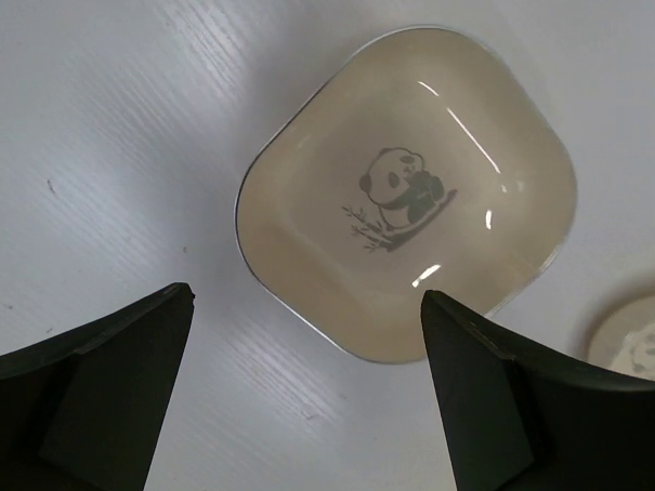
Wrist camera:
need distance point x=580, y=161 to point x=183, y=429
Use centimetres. 28.7 centimetres
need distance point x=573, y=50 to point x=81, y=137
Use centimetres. 24.3 centimetres
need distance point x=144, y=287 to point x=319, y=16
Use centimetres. 16.4 centimetres
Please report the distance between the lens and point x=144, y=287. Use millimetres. That's 231 millimetres.
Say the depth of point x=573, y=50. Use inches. Maybe 8.3 inches.
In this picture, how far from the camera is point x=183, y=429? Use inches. Close to 10.6 inches.
